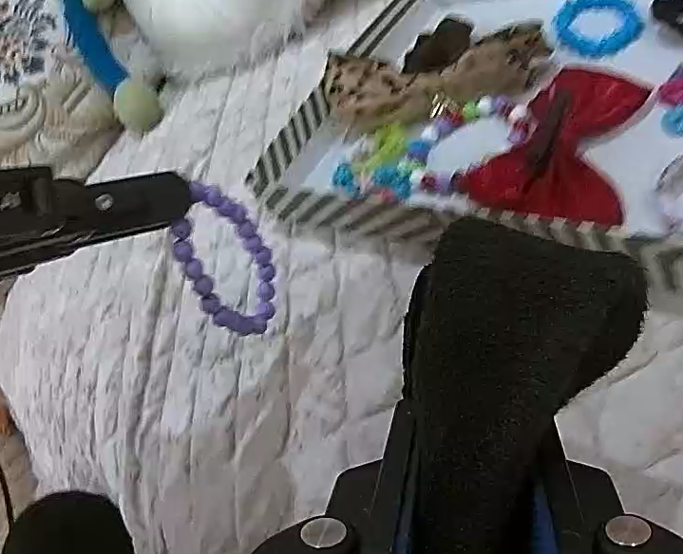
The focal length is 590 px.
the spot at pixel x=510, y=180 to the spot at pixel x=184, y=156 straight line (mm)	362
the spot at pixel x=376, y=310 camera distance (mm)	277
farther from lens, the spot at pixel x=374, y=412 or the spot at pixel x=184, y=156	spot at pixel x=184, y=156
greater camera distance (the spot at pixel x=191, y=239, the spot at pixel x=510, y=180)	spot at pixel x=191, y=239
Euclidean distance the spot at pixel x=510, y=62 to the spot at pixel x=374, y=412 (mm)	203
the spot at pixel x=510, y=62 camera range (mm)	302
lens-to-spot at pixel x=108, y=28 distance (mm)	709
